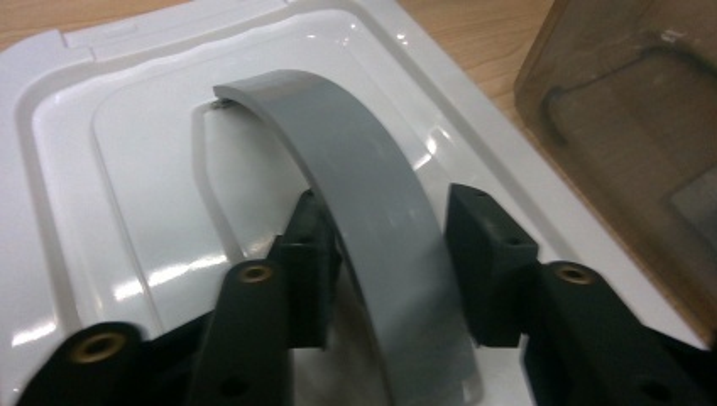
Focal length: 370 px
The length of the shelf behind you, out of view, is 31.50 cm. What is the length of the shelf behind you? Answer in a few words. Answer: 31.50 cm
At what distance from the camera does the spot at pixel (470, 129) appear? Reply in plain English. Answer: In camera coordinates, the spot at pixel (470, 129) has a depth of 14.7 cm.
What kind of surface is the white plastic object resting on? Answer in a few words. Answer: A wooden-looking surface
Estimate how far from the lens the spot at pixel (477, 329) is. Reply in plain English. Answer: Seen from the camera, the spot at pixel (477, 329) lies at a depth of 8.0 cm.
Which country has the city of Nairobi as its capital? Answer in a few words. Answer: Kenya
Camera-to-spot at pixel (58, 71) range? Reply in plain English. Answer: From the viewpoint of this photo, the spot at pixel (58, 71) is 14.3 cm away.
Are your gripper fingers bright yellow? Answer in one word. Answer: No
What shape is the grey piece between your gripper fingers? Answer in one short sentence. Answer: It is a curved, arched strip.
How far is the grey arched handle seen at (355, 195) from where the picture was taken? Reply in plain English. Answer: The grey arched handle seen at (355, 195) lies at roughly 8.2 cm from the camera.
